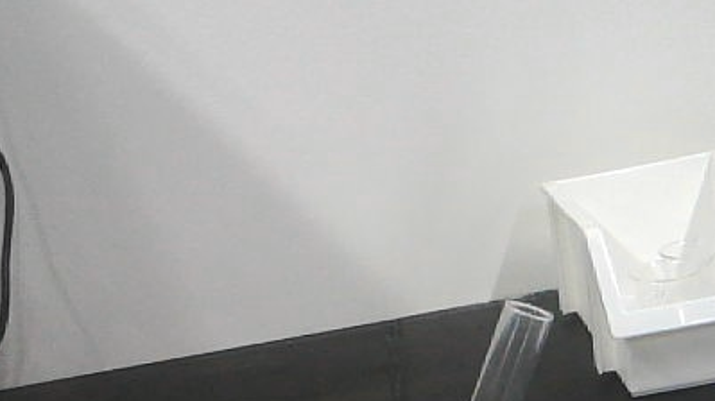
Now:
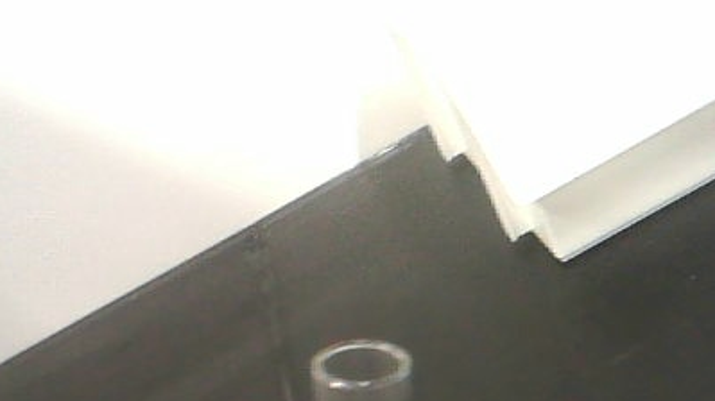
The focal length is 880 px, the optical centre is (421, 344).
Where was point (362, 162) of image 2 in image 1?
[494, 300]
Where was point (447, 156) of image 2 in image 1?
[564, 311]
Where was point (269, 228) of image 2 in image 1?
[409, 324]
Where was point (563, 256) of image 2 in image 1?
[634, 392]
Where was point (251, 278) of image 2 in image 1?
[386, 352]
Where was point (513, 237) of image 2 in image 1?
[600, 371]
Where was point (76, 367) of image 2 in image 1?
[231, 376]
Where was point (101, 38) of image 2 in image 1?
[344, 151]
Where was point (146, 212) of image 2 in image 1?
[323, 282]
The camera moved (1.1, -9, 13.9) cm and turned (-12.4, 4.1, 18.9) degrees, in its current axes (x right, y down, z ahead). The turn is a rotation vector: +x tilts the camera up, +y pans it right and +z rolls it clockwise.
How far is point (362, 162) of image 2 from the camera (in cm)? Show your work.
Match in image 1: (494, 300)
Lens distortion: small
With the camera's turn undone = (494, 300) rotated by (12.4, -4.1, -18.9) degrees = (383, 96)
Shift in y = 96 - 162 = -66 px
Pixels from centre = 96 - 344 = -248 px
Depth = (focal length × move down - pixels from centre × move ahead) / shift = (880 × (-9) - (-248) × 13.9) / (-66) = (-7920 - (-3447.2)) / (-66) = -4472.8 / (-66) = 67.8 cm
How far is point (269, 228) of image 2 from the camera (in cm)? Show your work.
Match in image 1: (409, 324)
Lens distortion: small
With the camera's turn undone = (409, 324) rotated by (12.4, -4.1, -18.9) degrees = (308, 148)
Shift in y = 148 - 228 = -80 px
Pixels from centre = 148 - 344 = -196 px
Depth = (focal length × move down - pixels from centre × move ahead) / shift = (880 × (-9) - (-196) × 13.9) / (-80) = (-7920 - (-2724.4)) / (-80) = -5195.6 / (-80) = 64.9 cm
